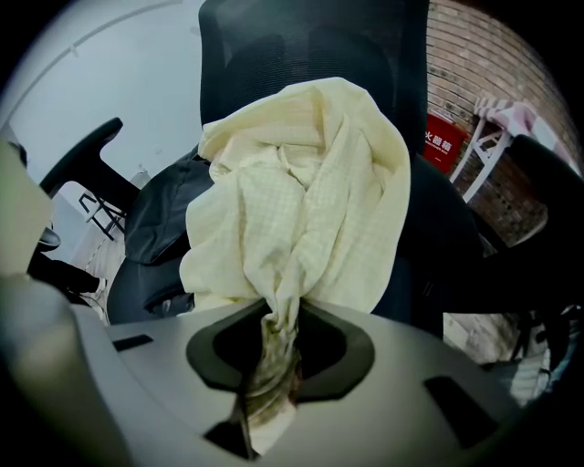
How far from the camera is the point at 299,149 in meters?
0.15

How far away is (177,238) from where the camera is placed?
0.16 metres

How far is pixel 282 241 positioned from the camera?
0.11 meters

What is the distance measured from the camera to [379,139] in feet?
0.38

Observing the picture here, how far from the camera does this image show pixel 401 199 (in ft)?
0.35

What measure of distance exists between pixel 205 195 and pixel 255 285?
99mm

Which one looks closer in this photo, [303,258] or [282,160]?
[303,258]

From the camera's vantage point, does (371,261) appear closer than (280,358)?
No

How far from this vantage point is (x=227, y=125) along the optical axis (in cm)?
13.3

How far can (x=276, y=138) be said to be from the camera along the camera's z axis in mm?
143

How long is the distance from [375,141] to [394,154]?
25mm

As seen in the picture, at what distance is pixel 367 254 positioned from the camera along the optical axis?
4.26 inches

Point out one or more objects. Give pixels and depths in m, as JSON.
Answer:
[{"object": "yellow cloth", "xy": [301, 210], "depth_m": 0.116}]

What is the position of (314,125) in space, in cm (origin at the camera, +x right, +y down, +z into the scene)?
(3.5, -12.8, 13.5)

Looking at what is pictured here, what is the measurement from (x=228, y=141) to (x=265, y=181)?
87 mm

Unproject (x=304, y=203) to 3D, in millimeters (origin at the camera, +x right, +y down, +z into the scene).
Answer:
(18, -27, 119)

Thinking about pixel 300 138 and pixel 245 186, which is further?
pixel 300 138

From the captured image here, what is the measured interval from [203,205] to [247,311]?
0.337ft
